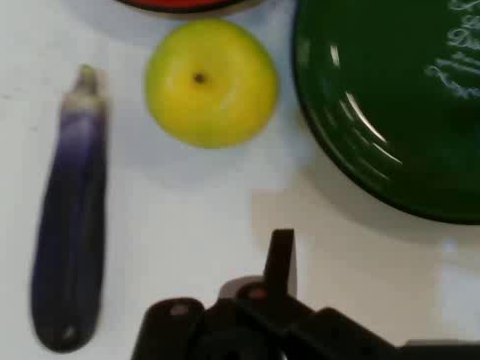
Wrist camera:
For my lab report, what is the width of the small purple eggplant? No need to be exact. -> 2 in.
How long is the small purple eggplant in actual size? No need to be exact. -> 8 in.
i need the depth for the small purple eggplant
No need to be exact. -> 17 in.
